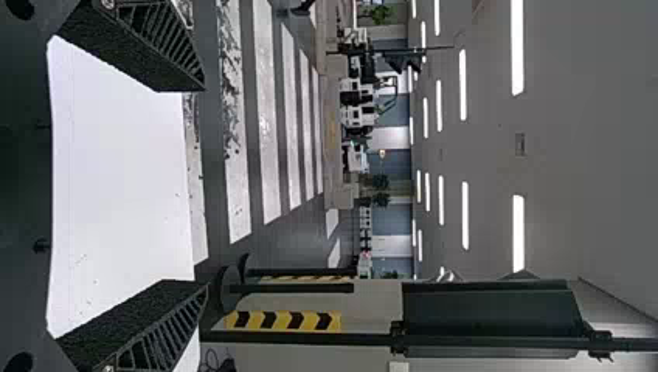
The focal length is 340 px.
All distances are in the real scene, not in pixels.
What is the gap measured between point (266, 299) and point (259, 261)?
1.676 feet

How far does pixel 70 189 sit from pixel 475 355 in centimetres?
160.2

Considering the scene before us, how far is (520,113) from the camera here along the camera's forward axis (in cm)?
374.3

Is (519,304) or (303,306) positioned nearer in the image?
(519,304)

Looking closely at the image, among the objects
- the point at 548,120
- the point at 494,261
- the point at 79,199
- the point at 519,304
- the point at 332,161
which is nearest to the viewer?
the point at 79,199

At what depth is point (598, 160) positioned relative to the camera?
245.7cm

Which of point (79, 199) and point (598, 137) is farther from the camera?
point (598, 137)

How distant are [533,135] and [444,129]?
434.9cm

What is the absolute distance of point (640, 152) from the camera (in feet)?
6.795

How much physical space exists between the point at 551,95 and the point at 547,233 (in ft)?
4.287

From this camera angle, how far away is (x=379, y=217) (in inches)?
503.11

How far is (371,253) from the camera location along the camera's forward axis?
42.006ft

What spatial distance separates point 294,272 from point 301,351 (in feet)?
1.931

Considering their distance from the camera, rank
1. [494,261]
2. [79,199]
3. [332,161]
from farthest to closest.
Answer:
[332,161] > [494,261] > [79,199]

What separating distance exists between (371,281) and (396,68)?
14.866 feet

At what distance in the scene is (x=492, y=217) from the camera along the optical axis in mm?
4750

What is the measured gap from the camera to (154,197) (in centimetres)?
49.3

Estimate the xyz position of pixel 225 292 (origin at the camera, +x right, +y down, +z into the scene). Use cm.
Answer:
(-71.9, 71.5, 222.9)

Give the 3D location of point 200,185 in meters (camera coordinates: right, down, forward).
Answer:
(-0.806, 0.004, 2.036)

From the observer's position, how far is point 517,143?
379.1 cm

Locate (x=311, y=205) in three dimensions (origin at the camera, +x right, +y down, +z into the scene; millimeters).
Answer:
(-355, 320, 5192)

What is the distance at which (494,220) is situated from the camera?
4.706 m

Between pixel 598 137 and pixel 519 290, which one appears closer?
pixel 519 290
